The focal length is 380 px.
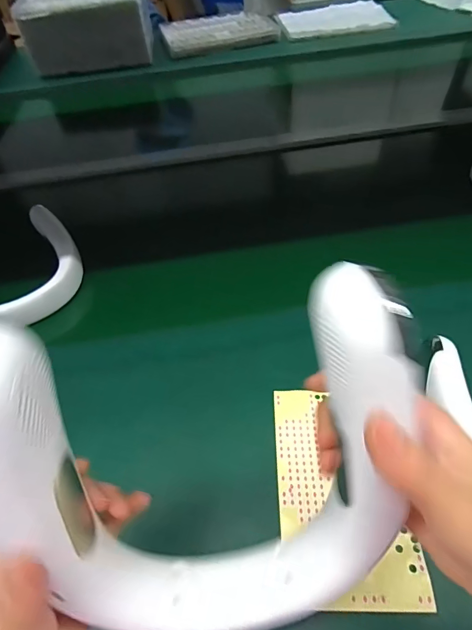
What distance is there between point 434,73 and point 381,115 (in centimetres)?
21.4

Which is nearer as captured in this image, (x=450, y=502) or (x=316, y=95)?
(x=450, y=502)

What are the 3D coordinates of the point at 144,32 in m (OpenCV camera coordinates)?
(-0.246, -0.760, 1.038)

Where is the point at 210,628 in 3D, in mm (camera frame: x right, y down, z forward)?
(-15, 180, 217)

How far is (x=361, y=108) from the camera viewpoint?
1.545m

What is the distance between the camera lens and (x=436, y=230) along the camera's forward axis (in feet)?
2.129

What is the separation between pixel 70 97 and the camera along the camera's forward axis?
1.101 m

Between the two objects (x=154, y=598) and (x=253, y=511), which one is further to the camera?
(x=253, y=511)

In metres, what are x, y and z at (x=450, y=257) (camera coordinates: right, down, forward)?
(0.335, -0.088, 0.605)

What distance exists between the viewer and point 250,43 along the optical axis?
113.6cm

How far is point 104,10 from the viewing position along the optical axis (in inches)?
39.77

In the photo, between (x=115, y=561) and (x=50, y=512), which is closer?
(x=50, y=512)

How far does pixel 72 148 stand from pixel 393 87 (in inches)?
49.89

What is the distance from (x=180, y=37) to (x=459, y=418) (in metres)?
1.260

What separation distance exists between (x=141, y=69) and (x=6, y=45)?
54.9cm

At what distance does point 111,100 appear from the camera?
1.139 m

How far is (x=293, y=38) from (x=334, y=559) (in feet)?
4.304

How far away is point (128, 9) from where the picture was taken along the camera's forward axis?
100.8 cm

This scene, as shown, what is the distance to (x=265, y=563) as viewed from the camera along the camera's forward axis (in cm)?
24.0

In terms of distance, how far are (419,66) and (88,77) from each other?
1.160 meters

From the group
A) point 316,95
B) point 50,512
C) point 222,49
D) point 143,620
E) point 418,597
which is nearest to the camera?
point 50,512

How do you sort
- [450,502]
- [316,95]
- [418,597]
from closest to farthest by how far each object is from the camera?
[450,502] → [418,597] → [316,95]

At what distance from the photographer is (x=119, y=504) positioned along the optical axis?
225 millimetres
